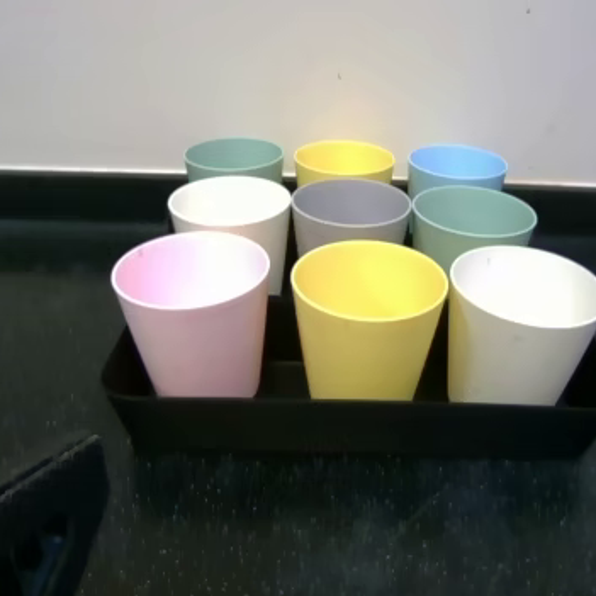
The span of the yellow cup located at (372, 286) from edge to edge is 6 centimetres.
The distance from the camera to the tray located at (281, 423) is 27 centimetres.
